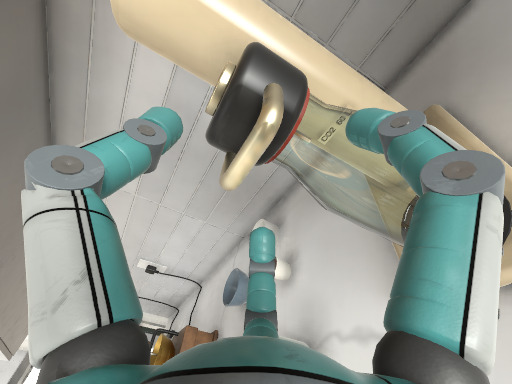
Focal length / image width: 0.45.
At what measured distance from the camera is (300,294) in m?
0.462

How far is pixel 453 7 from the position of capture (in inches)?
15.42

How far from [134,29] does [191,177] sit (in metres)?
0.476

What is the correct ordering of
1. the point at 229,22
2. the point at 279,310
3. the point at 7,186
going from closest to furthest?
the point at 229,22
the point at 279,310
the point at 7,186

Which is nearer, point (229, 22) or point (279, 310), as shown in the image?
point (229, 22)

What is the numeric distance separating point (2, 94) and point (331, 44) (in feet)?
1.945

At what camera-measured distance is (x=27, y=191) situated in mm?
60

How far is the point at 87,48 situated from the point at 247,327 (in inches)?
23.24

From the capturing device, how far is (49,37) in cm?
46.1

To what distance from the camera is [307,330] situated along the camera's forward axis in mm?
407

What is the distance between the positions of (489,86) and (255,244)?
36.6 centimetres

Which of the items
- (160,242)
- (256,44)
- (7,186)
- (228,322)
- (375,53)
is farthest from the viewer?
(160,242)

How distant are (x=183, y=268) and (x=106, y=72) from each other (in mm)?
799

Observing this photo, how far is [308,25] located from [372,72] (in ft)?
0.503

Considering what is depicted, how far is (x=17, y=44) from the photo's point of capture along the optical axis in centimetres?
40.8

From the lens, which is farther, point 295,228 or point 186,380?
point 295,228

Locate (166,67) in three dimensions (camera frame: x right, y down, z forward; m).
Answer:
(-0.180, -0.251, 0.484)

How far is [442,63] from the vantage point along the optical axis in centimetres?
38.4

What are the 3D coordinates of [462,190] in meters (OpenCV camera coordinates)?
(0.052, 0.000, 0.061)

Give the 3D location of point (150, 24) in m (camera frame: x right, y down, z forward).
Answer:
(-0.095, -0.150, 0.215)

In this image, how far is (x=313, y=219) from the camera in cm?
52.7

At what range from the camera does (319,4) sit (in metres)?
0.400

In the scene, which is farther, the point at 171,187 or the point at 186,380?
the point at 171,187
